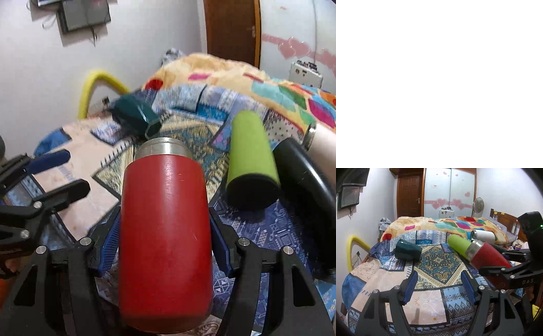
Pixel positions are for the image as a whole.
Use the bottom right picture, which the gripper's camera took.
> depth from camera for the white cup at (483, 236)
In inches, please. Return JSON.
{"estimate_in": 14.2}
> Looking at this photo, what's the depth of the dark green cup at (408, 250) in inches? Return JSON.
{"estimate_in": 9.5}
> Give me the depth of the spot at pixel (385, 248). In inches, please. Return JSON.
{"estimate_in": 20.9}
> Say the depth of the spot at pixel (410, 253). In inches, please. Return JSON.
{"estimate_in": 9.6}
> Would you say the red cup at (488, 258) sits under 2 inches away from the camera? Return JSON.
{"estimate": false}
